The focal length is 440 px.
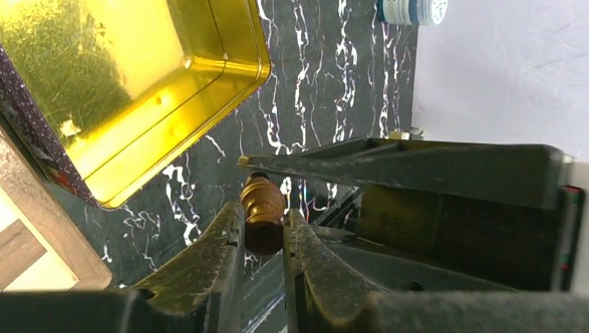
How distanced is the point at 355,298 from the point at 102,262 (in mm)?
256

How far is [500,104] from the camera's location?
71.8 cm

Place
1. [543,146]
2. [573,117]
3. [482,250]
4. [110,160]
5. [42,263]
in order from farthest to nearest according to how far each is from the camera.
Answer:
[573,117], [110,160], [42,263], [482,250], [543,146]

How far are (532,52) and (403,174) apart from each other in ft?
1.96

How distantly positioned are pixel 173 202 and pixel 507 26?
0.57 m

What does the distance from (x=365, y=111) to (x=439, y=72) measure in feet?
0.69

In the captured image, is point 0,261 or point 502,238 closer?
point 502,238

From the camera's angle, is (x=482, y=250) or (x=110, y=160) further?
(x=110, y=160)

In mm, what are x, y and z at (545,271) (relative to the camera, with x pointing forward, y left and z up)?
(163, -91, -38)

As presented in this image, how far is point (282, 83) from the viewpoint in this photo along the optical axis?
0.45 meters

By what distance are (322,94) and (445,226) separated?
1.118 feet

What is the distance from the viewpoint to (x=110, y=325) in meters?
0.03

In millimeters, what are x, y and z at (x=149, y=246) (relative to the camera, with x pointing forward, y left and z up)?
(347, 118, -65)

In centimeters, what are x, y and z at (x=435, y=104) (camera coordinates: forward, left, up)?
(77.7, -24.8, 10.9)

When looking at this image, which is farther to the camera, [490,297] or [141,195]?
[141,195]

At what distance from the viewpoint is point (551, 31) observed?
0.64 meters

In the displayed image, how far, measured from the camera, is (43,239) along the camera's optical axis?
0.24 metres

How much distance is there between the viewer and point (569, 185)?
168mm

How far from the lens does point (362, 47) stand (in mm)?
573

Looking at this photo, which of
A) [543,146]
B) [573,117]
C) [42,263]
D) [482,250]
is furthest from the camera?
[573,117]

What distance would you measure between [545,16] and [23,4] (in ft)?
2.17

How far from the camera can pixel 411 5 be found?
0.56 meters

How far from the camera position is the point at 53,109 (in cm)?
25.1
